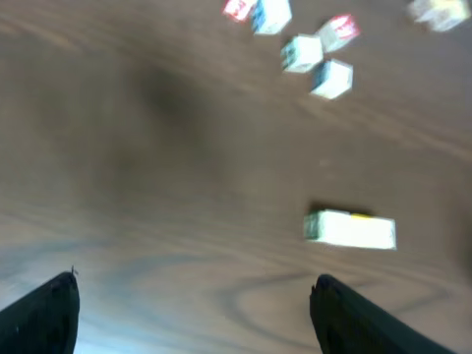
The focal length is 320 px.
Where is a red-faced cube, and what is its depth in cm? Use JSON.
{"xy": [338, 30], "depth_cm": 38.7}
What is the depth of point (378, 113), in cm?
41.4
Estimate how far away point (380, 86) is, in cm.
42.5
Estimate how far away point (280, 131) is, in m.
0.369
